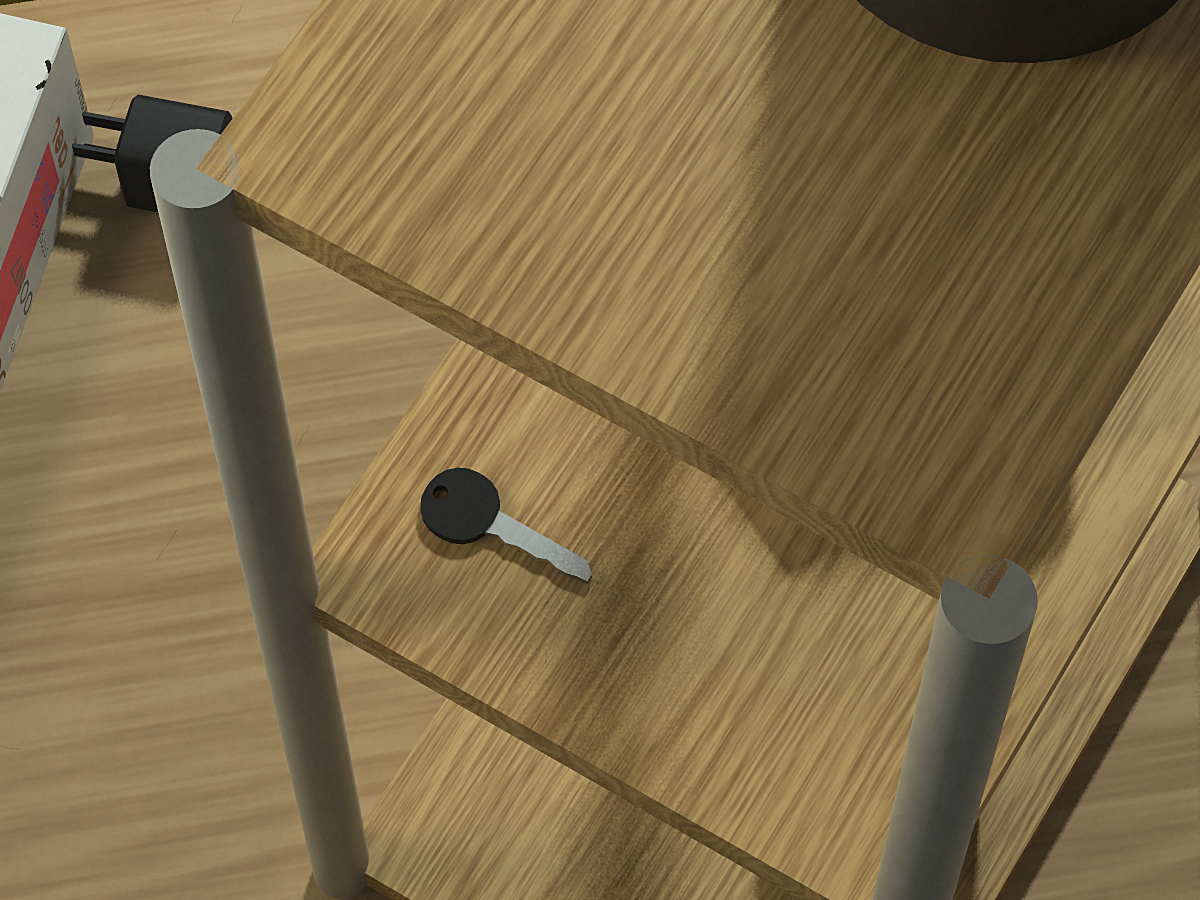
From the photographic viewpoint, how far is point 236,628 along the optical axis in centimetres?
113.5

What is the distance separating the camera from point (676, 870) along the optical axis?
1.086m

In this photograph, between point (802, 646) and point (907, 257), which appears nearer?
point (907, 257)

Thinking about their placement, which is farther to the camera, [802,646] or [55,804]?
[55,804]

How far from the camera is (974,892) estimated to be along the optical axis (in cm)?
108.3

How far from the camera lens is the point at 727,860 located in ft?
3.568

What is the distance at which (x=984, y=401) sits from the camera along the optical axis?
679 mm

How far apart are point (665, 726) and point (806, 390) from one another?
21.6 centimetres

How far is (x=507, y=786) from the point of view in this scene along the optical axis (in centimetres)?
109.8

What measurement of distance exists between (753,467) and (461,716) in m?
0.449

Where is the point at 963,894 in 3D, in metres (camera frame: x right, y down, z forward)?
(0.113, 0.138, 1.083)

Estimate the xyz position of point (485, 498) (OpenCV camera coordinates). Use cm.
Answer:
(-3.0, 1.3, 90.2)

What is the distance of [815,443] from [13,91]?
0.532 m

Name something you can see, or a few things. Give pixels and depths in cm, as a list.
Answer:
- key (484,517): 90.0 cm

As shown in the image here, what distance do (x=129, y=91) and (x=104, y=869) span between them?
0.285 metres

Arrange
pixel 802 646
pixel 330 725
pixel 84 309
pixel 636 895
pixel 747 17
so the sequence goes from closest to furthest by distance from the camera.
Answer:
pixel 747 17
pixel 802 646
pixel 330 725
pixel 636 895
pixel 84 309

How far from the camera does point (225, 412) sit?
782mm

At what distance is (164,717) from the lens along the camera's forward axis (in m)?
1.121
